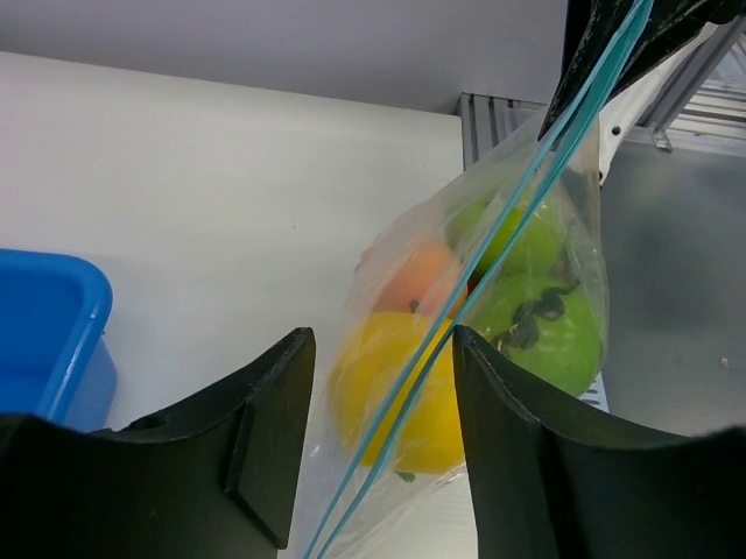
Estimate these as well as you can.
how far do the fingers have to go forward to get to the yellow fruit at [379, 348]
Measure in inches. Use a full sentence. The forward offset of the yellow fruit at [379, 348] from the gripper's fingertips along the gripper's pointing direction is 0.8 inches.
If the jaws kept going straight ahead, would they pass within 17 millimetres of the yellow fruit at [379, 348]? no
